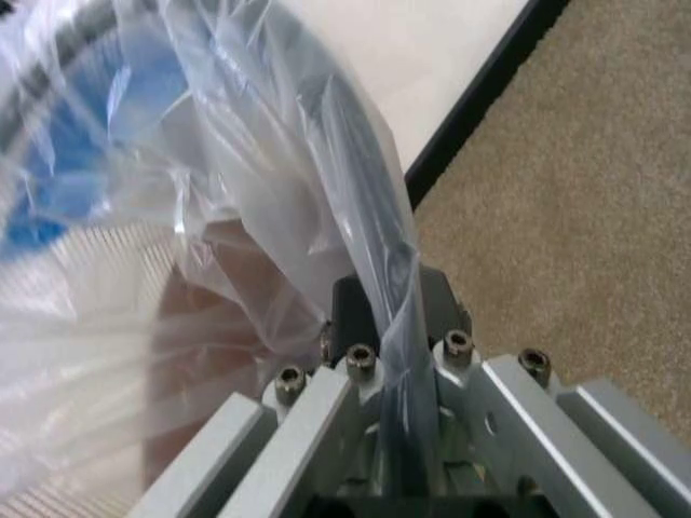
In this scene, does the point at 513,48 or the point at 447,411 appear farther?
the point at 513,48

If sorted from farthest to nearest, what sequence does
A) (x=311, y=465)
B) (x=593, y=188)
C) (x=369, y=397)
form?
(x=593, y=188), (x=369, y=397), (x=311, y=465)

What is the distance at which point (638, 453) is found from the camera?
0.063 metres

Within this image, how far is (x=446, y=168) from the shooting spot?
1.729 feet

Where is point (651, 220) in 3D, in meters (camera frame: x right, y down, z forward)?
(0.304, -0.030, 0.340)

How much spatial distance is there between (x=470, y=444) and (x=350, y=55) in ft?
1.248

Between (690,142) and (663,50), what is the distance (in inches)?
3.47

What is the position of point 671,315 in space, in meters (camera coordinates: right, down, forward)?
(0.298, 0.037, 0.314)

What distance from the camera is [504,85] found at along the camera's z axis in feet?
1.590

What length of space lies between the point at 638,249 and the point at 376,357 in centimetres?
37.6

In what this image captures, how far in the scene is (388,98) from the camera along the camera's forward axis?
1.471ft

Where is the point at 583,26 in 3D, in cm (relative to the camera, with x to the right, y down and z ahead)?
(30.1, -21.9, 43.2)

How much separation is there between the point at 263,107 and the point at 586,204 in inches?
15.64

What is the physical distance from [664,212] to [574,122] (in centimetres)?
12.3

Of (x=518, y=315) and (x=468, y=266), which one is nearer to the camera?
(x=518, y=315)

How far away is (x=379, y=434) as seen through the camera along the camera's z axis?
0.093m

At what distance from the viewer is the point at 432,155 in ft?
1.675

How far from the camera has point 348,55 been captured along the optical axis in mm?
402

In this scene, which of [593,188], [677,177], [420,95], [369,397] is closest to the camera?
[369,397]

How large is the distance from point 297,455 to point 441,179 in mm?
505

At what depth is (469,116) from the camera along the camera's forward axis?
49.4 cm

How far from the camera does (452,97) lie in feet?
1.570

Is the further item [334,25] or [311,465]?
[334,25]
